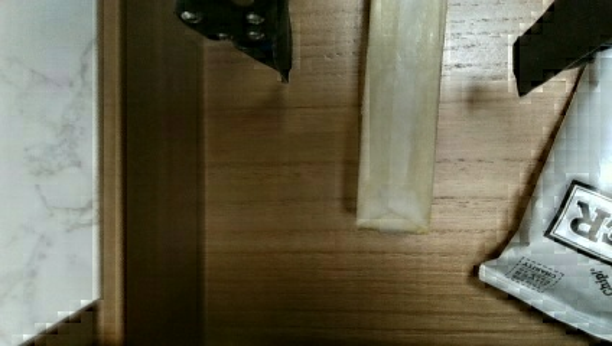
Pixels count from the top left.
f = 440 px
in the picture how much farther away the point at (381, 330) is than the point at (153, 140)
0.050 m
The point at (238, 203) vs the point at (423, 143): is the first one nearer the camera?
No
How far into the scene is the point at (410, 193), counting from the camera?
0.187 m
